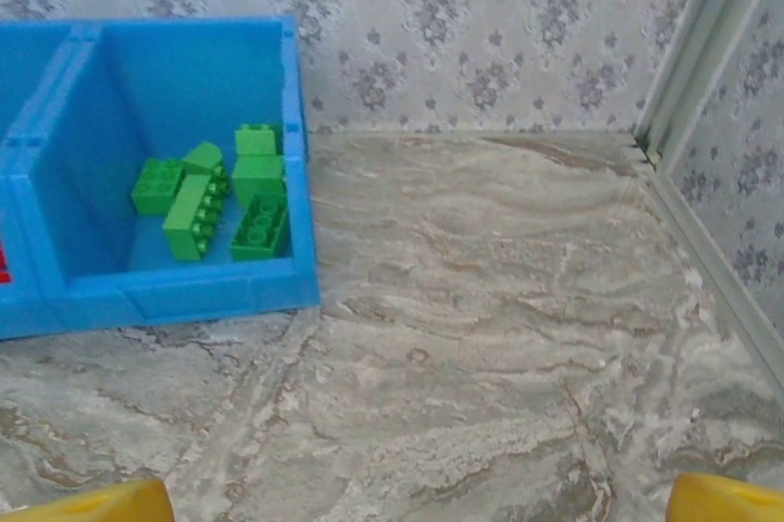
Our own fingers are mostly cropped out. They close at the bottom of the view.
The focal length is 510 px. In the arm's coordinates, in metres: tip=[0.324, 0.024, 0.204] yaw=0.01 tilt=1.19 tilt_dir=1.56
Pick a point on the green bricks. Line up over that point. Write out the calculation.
Green bricks: pixel (193, 213)
Going straight down, the gripper lands: below the image
Offset right in the image ≈ -0.155 m
Offset up in the image ≈ 0.263 m
Image right, in the arm's axes = (cos(yaw), sin(yaw)) = (cos(0.01), sin(0.01)) = (1.000, 0.010)
Image up, in the arm's axes = (-sin(yaw), cos(yaw)) = (-0.010, 1.000)
Move = offset right × image right + offset up × image up = -0.155 × (1.000, 0.010) + 0.263 × (-0.010, 1.000) = (-0.158, 0.261) m
New position = tip + move = (0.324, 0.024) + (-0.158, 0.261) = (0.166, 0.285) m
Length of the move = √((-0.158)² + 0.261²) = 0.305 m
Already lined up (within 0.02 m)? 0.305 ≥ 0.02, so no
